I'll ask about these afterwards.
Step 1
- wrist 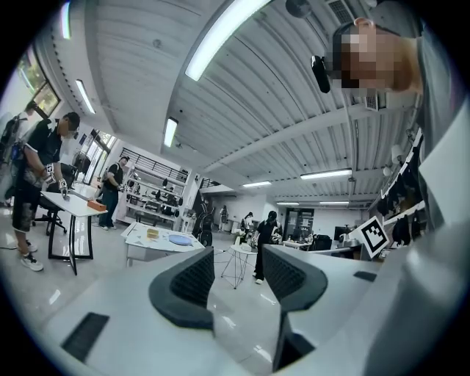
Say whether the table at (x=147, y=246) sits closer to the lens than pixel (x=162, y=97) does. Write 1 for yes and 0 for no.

1

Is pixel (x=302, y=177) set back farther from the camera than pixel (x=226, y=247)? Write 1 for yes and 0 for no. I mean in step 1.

0

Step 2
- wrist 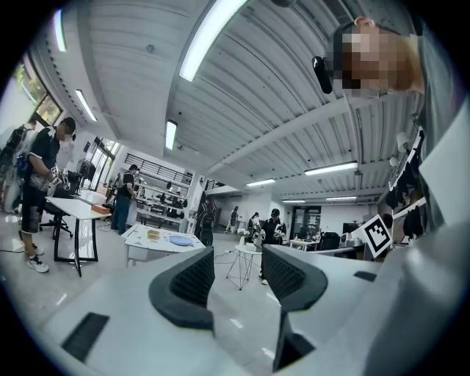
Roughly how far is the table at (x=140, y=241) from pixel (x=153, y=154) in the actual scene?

4.12 metres

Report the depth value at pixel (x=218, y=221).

5.14 metres

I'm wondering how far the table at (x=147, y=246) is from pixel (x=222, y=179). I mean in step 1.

4.16 metres

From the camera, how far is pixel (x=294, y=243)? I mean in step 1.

3.12 metres

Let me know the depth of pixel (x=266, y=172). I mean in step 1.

3.64 metres

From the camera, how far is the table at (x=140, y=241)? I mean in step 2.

0.68 metres

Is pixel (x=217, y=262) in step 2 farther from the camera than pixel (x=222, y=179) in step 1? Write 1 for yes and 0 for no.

0

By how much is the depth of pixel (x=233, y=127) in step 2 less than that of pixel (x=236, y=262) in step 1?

0.51 metres

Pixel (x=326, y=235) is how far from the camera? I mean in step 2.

2.37 metres

